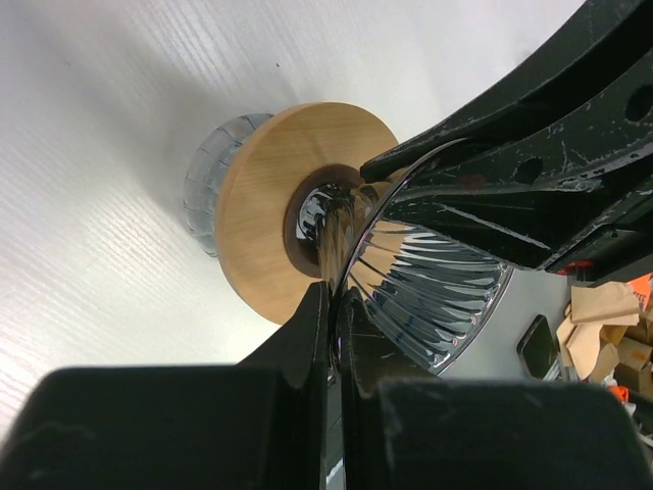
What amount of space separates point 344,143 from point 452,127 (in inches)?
2.59

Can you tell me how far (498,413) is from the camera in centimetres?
3.1

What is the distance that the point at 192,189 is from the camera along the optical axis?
26.1 centimetres

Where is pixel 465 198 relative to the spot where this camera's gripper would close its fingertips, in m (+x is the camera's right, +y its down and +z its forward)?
(0.050, -0.037, 0.003)

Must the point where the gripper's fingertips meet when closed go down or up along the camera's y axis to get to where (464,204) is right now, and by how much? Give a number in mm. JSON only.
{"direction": "up", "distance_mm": 35}

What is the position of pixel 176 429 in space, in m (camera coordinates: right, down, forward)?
(-0.012, 0.014, 0.031)

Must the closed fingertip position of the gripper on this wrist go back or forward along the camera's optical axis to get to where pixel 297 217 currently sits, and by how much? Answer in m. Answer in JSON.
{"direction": "forward", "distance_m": 0.043}

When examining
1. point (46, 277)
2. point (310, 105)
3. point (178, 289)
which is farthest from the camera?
point (178, 289)

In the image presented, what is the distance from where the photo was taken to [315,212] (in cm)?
19.6

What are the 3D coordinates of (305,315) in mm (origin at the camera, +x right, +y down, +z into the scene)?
(-7, 19, 110)

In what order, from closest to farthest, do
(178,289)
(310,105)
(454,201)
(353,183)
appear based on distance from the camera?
(454,201)
(310,105)
(353,183)
(178,289)

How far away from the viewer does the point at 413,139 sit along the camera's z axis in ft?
0.514

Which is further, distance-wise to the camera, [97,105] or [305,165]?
[97,105]

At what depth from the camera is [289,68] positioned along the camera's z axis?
11.05 inches

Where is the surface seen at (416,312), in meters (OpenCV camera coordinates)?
(0.043, 0.034, 0.201)

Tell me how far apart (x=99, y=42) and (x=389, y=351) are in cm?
22.7

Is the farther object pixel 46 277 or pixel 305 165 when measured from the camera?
pixel 46 277

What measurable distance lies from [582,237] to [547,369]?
29.25 inches

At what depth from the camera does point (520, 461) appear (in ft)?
0.095

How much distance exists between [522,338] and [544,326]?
52 millimetres

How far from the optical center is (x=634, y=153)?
0.297ft

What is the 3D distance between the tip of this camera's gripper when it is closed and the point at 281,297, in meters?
0.055

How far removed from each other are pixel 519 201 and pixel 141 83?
0.212 meters

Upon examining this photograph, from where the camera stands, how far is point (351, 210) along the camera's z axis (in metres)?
0.162

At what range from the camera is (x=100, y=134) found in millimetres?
223

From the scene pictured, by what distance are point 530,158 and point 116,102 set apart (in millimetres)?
216

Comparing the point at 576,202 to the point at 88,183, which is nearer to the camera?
the point at 576,202
